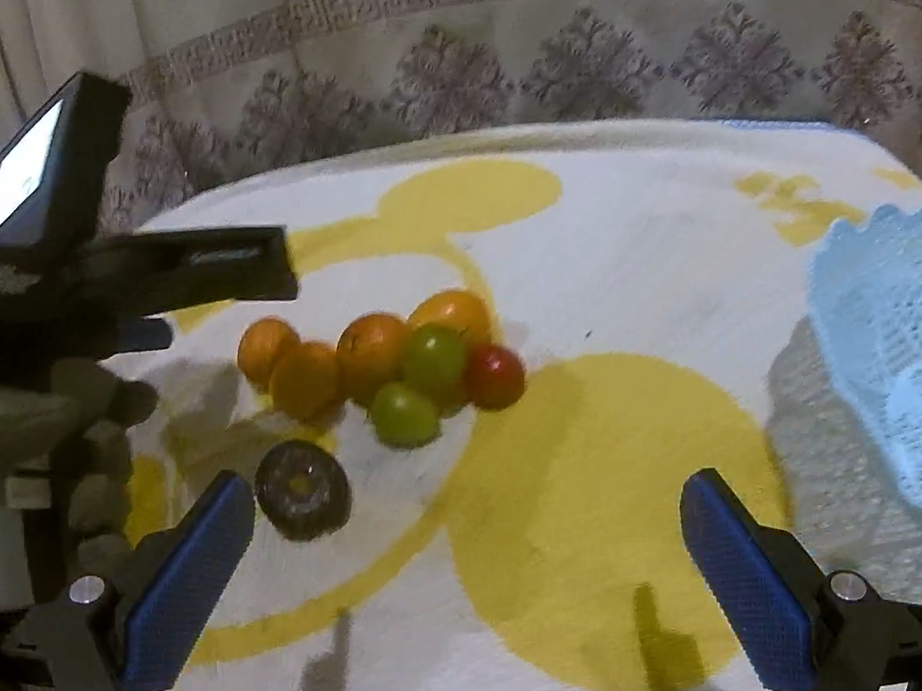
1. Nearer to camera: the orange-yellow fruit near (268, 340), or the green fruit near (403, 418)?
The green fruit.
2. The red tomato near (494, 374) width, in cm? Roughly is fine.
3 centimeters.
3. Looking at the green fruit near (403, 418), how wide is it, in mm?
31 millimeters.
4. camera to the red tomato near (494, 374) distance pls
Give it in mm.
236 millimeters.
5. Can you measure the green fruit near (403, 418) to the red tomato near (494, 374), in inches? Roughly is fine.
2 inches.
